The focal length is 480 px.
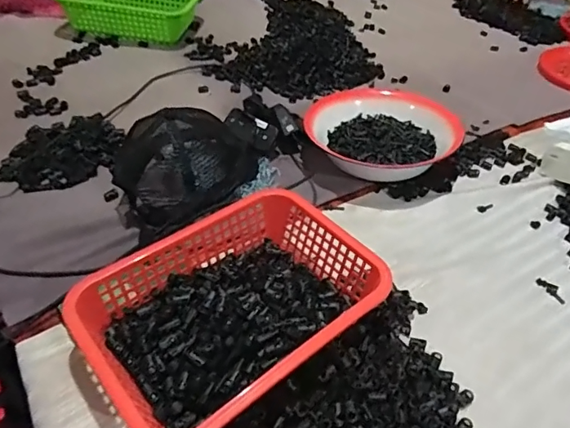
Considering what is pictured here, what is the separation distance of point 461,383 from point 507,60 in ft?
3.05

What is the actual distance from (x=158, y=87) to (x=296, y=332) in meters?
0.62

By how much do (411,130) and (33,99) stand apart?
67.1 cm

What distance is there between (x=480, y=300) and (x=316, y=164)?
1.098ft

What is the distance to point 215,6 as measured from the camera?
1273 mm

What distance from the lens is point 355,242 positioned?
0.56 metres

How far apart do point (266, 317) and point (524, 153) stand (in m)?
0.60

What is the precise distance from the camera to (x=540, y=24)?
125.6 centimetres

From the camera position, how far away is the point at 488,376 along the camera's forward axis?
0.53 meters

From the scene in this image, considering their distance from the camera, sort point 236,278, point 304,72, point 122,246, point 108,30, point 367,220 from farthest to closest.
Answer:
point 108,30, point 304,72, point 367,220, point 122,246, point 236,278

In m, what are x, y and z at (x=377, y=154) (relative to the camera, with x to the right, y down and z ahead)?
(0.155, -0.096, 0.794)

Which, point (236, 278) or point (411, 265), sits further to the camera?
point (411, 265)

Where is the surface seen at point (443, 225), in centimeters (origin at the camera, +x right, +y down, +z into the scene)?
(24.0, 1.8, 71.3)

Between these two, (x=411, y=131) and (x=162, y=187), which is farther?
(x=411, y=131)

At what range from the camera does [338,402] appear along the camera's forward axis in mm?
455

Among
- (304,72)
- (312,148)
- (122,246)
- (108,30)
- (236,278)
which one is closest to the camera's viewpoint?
(236,278)

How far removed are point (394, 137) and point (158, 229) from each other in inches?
16.70

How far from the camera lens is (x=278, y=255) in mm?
624

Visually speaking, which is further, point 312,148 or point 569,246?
point 312,148

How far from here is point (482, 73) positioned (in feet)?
3.64

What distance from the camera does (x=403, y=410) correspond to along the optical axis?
454 millimetres

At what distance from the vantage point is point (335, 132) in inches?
33.07

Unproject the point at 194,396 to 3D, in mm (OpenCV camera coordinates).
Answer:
(-86, 177, 462)
